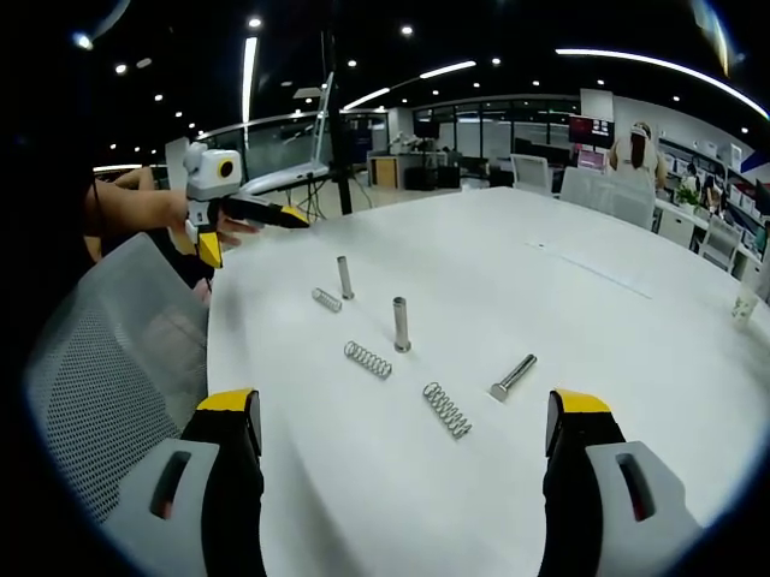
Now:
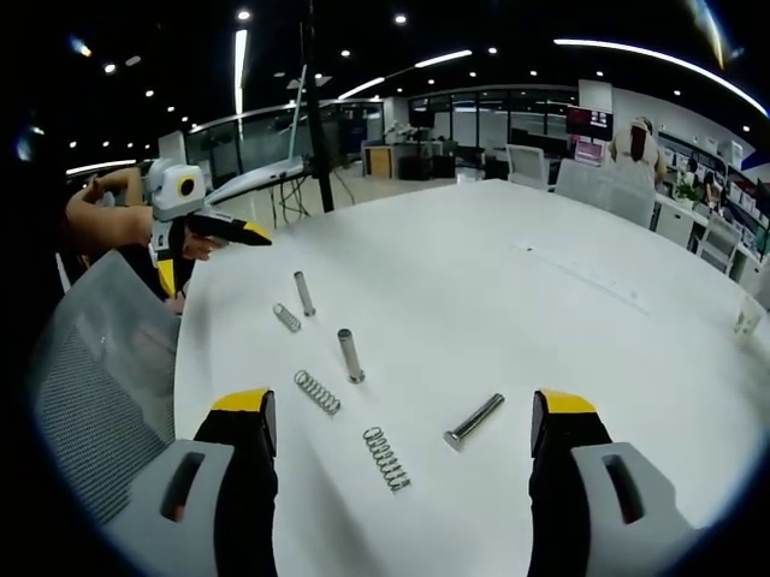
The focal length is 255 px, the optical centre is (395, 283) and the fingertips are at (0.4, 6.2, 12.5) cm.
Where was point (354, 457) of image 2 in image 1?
[407, 416]
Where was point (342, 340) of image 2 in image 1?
[396, 306]
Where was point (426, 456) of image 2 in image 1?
[477, 407]
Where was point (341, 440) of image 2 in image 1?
[393, 401]
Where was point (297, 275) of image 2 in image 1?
[340, 260]
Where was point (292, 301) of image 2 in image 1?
[331, 286]
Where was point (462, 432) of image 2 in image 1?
[506, 384]
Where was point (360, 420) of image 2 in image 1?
[410, 383]
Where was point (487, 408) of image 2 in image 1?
[523, 365]
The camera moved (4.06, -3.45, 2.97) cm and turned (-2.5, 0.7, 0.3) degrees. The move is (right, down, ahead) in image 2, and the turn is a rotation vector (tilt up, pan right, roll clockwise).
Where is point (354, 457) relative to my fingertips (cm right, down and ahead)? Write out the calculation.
Same point in image 1: (407, 416)
Lens distortion: too large to triangulate
Depth by eye ≈ 15.6 cm
Right of the camera ≈ -3.1 cm
Down from the camera ≈ 12.9 cm
From the fingertips = (right, down, depth) - fingertips = (-3.1, 12.9, 15.6) - (0.4, 6.2, 12.5) = (-3.5, 6.7, 3.1) cm
Between the fingers? no
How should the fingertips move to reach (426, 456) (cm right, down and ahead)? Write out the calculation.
Same point in image 1: (477, 407)
Lens distortion: too large to triangulate
Depth by eye ≈ 15.5 cm
Right of the camera ≈ 2.3 cm
Down from the camera ≈ 12.7 cm
From the fingertips = (right, down, depth) - fingertips = (2.3, 12.7, 15.5) - (0.4, 6.2, 12.5) = (1.9, 6.5, 3.0) cm
Between the fingers? no
